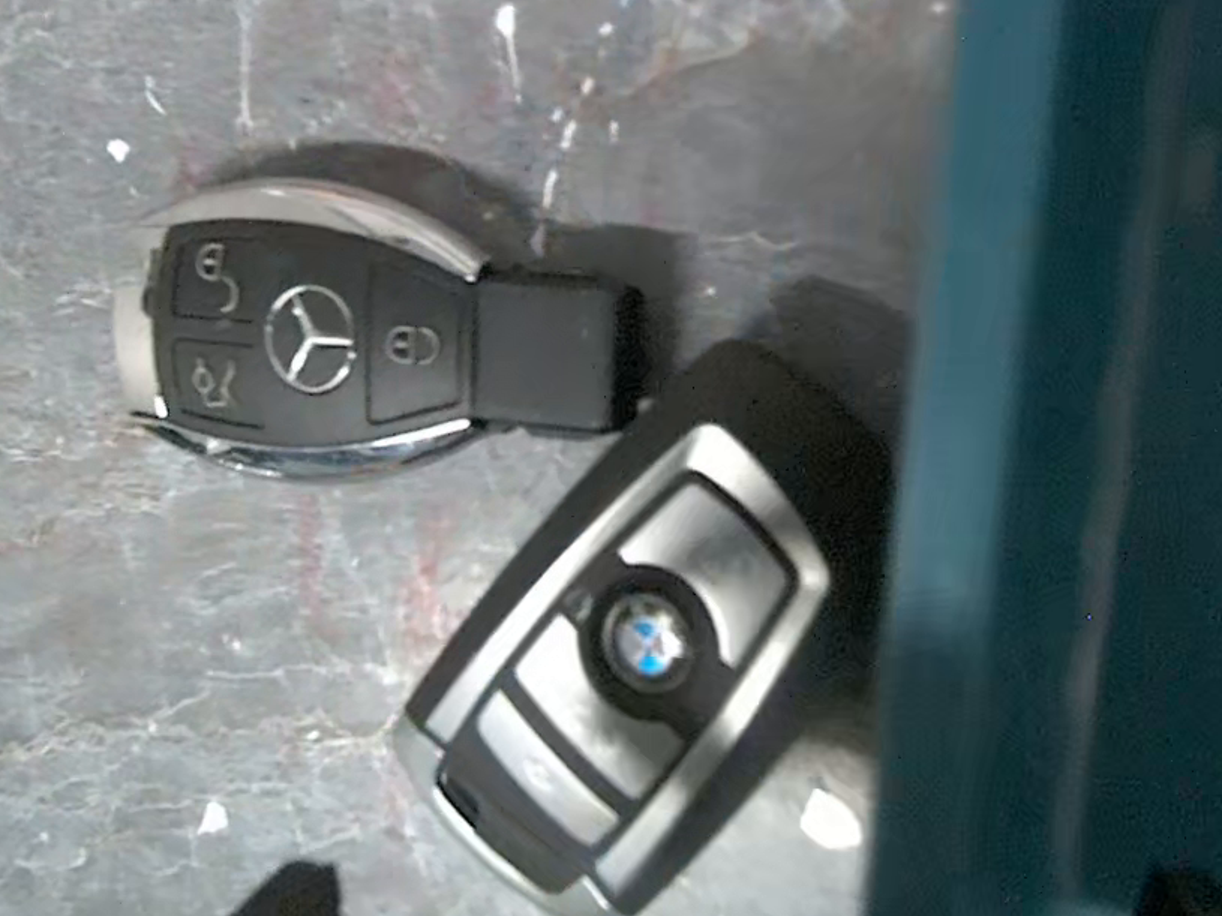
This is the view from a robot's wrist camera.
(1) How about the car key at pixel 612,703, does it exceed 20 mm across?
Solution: yes
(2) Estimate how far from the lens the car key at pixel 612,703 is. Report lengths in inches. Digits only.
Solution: 4.5
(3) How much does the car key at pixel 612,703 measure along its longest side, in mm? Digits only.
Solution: 67
